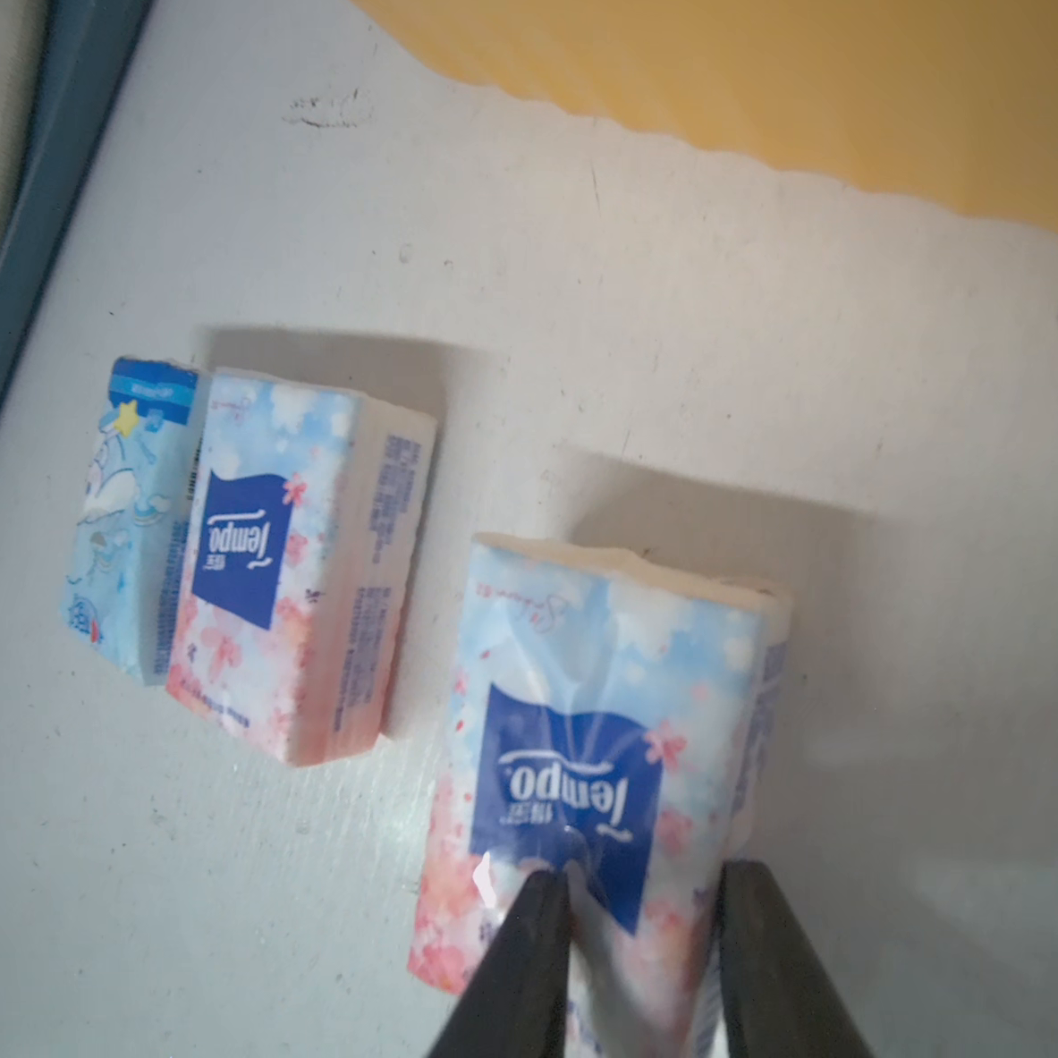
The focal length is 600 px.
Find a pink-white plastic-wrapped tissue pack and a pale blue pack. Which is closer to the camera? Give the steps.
Pink-white plastic-wrapped tissue pack: pixel (310, 478), depth ≈ 12.1 cm
Pale blue pack: pixel (131, 527), depth ≈ 14.7 cm
Comparison: 12.1 < 14.7
Closer to the camera: pink-white plastic-wrapped tissue pack
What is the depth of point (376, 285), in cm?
15.2
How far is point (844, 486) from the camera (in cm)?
10.1
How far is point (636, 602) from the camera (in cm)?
8.8
